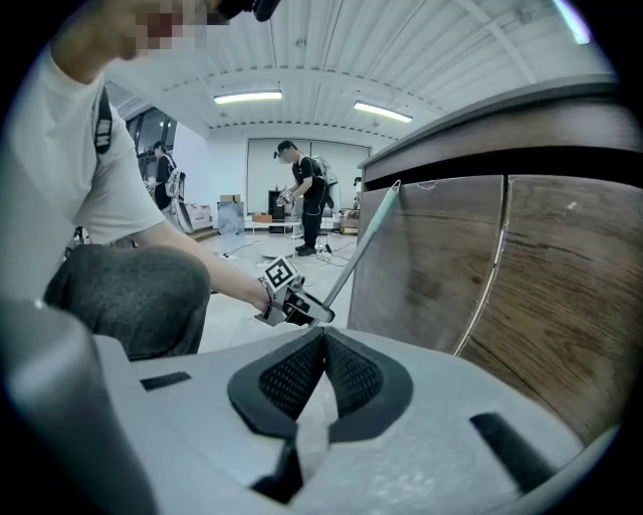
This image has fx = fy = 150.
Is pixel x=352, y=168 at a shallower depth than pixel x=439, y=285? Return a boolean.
false
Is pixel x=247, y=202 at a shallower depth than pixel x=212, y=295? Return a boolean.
false
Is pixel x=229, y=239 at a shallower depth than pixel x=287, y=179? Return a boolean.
true
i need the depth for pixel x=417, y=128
2.86 metres
